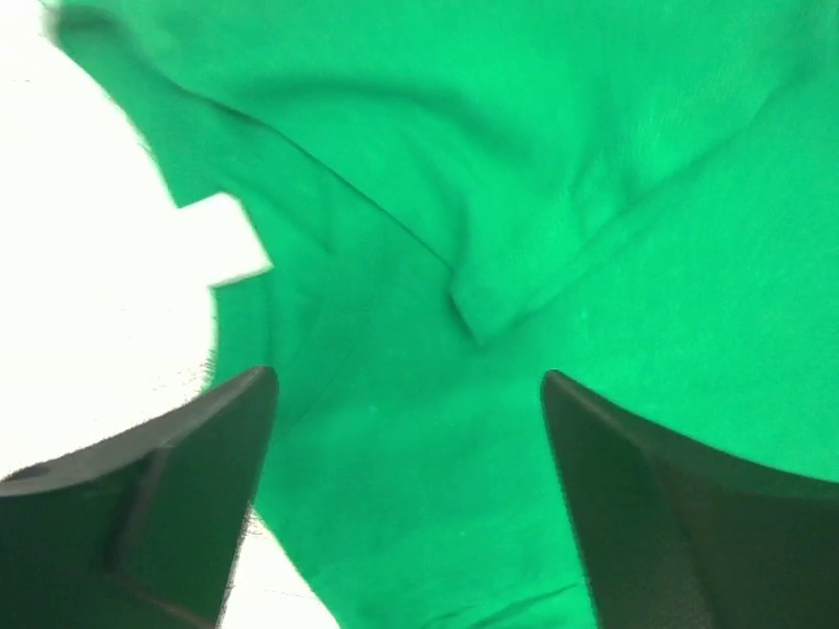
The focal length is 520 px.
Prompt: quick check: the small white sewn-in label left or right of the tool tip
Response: left

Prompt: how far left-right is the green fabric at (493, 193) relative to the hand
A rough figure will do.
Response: 33 mm to the right

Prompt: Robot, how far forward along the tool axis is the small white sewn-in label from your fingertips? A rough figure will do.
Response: 77 mm

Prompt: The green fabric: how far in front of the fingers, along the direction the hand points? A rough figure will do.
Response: 81 mm

